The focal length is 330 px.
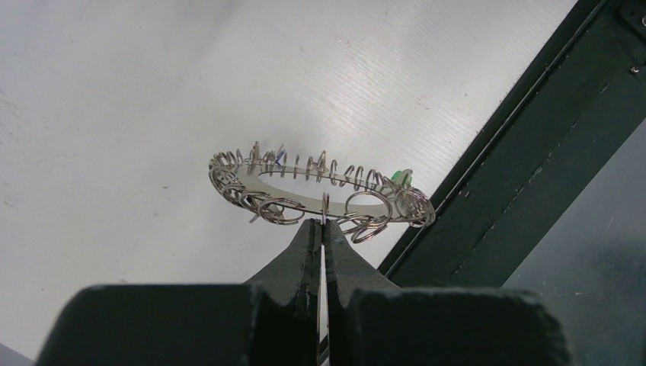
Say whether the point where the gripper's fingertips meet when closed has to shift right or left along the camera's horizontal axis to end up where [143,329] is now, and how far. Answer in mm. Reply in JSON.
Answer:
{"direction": "left", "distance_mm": 16}

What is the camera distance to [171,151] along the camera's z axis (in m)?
0.39

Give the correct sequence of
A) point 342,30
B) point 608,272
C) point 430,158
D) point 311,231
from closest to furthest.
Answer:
point 311,231 < point 342,30 < point 430,158 < point 608,272

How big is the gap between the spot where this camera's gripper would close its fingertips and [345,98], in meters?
0.27

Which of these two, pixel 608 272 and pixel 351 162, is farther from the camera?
pixel 608 272

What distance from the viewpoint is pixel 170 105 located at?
1.244 ft

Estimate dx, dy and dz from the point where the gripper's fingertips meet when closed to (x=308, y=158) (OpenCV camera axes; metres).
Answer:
(-0.020, -0.050, 0.238)

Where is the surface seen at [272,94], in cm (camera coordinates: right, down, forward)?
(-6.4, -10.6, 38.2)

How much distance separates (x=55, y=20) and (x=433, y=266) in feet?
1.72

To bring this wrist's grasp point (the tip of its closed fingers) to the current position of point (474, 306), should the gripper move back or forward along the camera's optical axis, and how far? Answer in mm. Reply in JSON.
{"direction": "back", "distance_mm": 117}

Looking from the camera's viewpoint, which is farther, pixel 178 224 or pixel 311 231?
pixel 178 224

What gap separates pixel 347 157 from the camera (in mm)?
397

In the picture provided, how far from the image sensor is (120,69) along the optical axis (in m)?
0.37

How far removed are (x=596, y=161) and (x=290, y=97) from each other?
387 mm

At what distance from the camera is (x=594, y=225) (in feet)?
1.39

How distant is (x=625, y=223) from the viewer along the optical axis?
0.43m

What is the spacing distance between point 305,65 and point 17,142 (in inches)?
13.65

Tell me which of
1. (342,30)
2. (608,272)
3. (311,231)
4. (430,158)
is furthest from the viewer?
(608,272)

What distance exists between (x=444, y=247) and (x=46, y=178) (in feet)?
1.61

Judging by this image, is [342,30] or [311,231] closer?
[311,231]

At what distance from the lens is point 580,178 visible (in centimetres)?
41.2

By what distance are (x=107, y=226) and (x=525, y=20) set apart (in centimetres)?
55.2

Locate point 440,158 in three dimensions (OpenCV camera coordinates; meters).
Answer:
(0.137, -0.033, 0.400)

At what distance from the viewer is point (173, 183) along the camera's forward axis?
39.5 centimetres

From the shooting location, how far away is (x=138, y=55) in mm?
369

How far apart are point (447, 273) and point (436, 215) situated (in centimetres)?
7.8

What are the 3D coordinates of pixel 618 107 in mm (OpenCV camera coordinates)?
(356, -96, 399)
